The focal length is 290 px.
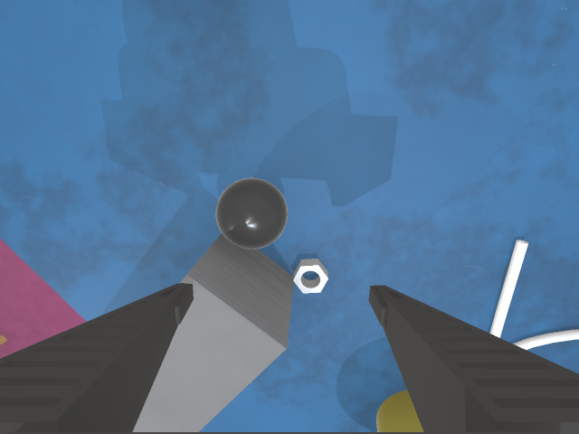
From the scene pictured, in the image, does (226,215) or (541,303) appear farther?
(541,303)

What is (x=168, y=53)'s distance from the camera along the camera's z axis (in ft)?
0.531

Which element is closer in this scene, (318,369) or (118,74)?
(118,74)

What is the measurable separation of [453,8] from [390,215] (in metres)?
0.111

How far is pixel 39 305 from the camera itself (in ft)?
4.479

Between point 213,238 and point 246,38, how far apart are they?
118 millimetres

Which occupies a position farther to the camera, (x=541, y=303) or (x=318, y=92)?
(x=541, y=303)

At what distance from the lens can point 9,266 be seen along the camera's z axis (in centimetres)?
131.4

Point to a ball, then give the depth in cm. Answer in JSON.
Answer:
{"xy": [251, 213], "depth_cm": 14.5}

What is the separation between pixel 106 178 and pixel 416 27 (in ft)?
0.651

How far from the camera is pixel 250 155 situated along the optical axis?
17.5 cm

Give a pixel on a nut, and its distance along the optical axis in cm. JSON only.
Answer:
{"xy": [307, 283], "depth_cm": 19.2}

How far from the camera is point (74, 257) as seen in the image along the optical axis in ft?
0.669

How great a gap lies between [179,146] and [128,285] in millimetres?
107

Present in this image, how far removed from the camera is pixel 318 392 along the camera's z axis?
8.82 inches

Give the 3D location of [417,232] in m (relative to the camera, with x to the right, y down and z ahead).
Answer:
(0.079, 0.010, 0.182)

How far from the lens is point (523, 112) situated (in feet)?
0.519

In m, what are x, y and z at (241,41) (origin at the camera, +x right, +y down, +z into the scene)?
(-0.026, -0.095, 0.158)

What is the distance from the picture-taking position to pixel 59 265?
0.207 metres

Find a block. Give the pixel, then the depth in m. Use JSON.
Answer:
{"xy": [220, 337], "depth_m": 0.133}
